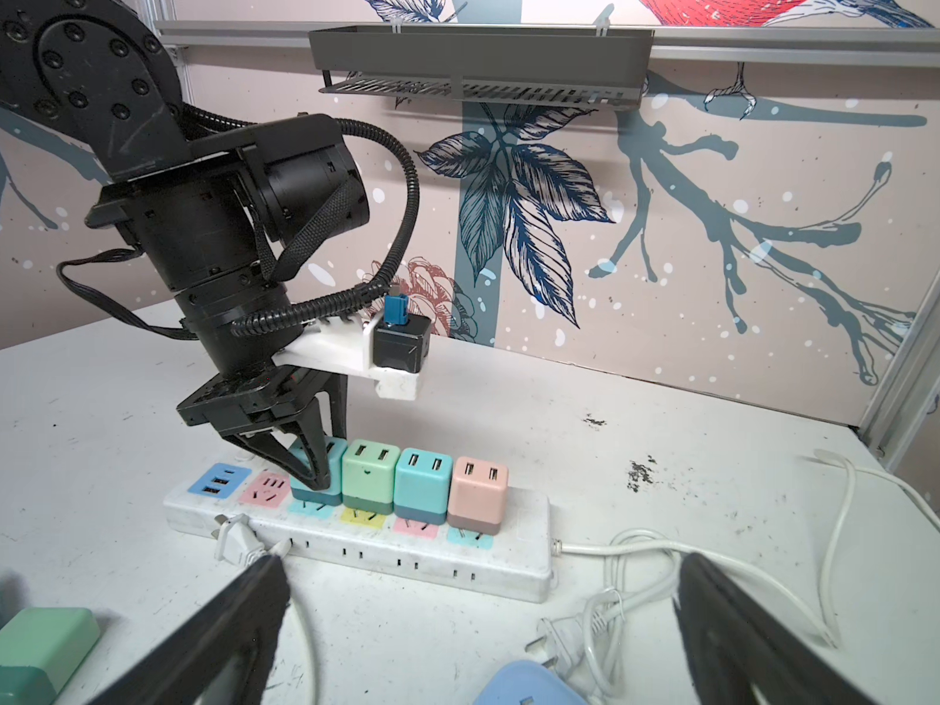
[request] In the camera view, does sliding the blue square socket block at x=328, y=495 away from the white power strip at x=501, y=564 mean moving it left or right?
[reply] Left.
[request] Suppose the robot spins its wrist half a turn around the camera's viewing axis. Would the white power strip at x=501, y=564 then appear left or right of the blue square socket block at x=328, y=495?
[reply] Left.
